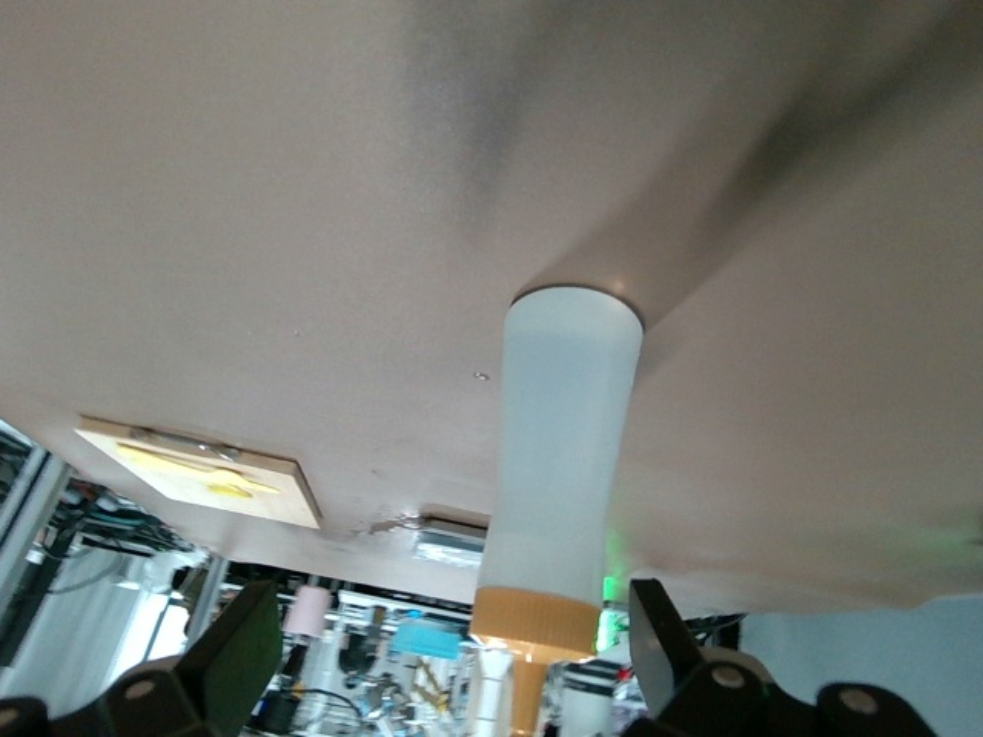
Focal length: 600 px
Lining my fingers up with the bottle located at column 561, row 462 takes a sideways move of 1.6in to the right.
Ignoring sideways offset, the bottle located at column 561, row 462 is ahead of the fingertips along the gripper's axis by 3.7in.
